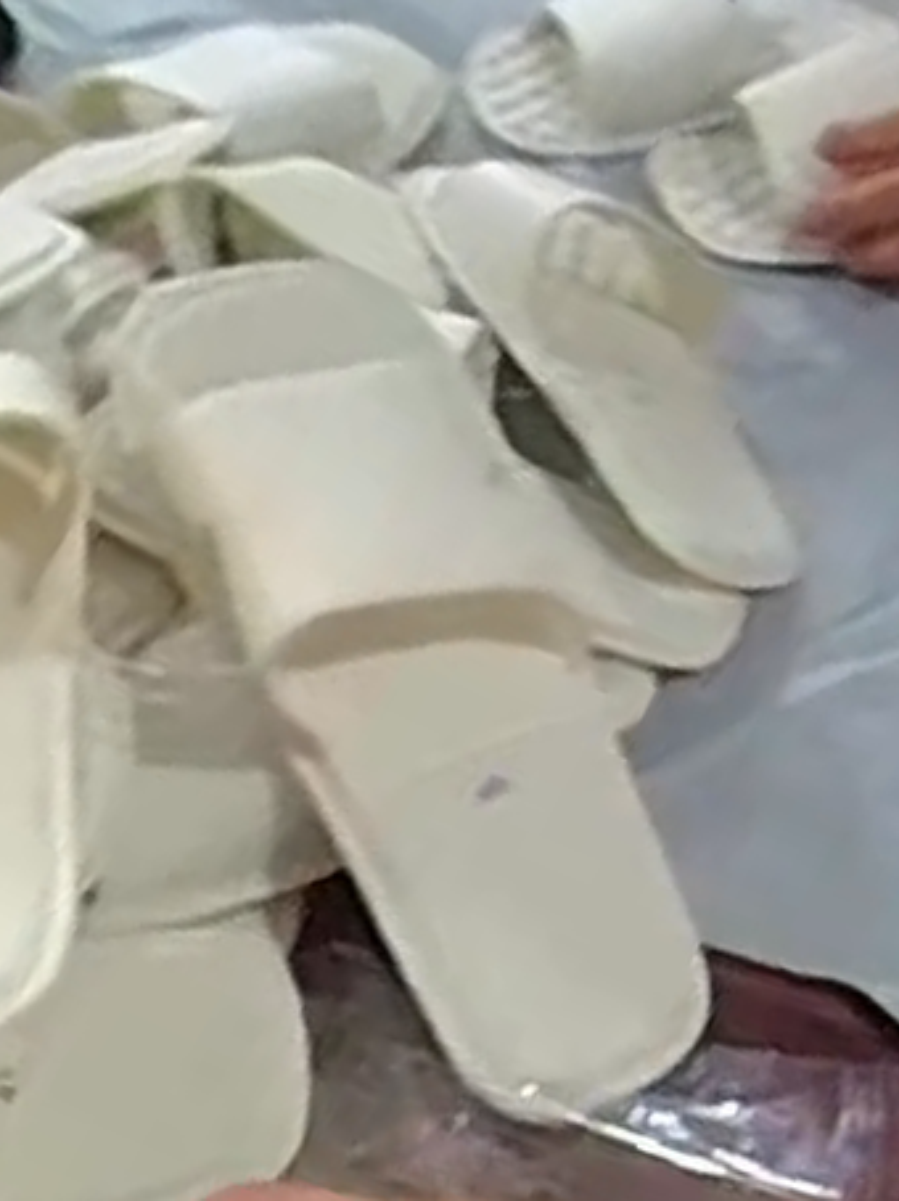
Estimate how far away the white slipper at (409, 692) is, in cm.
61.3
